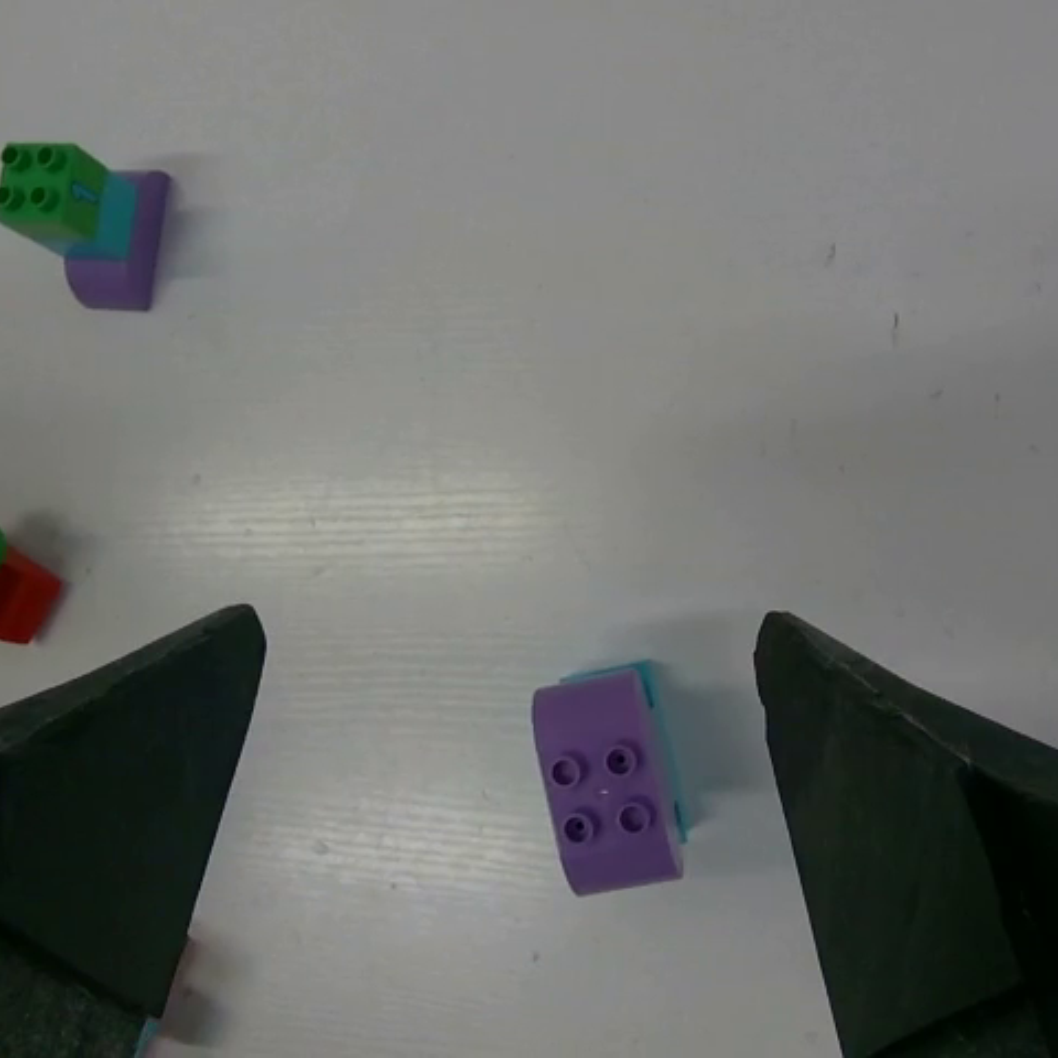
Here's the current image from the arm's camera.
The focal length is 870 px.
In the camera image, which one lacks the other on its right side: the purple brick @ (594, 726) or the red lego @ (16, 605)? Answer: the purple brick
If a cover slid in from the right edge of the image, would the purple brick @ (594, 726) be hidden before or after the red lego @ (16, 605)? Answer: before
